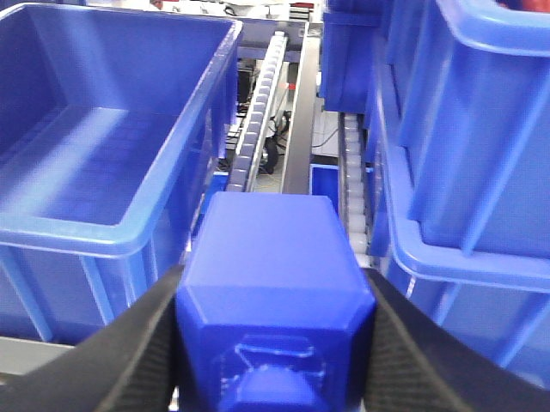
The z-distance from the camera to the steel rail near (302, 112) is 758 mm.
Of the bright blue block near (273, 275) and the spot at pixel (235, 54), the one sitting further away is the spot at pixel (235, 54).
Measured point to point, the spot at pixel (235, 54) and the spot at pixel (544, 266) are 492 mm apart.
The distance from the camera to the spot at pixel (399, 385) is 80 mm.
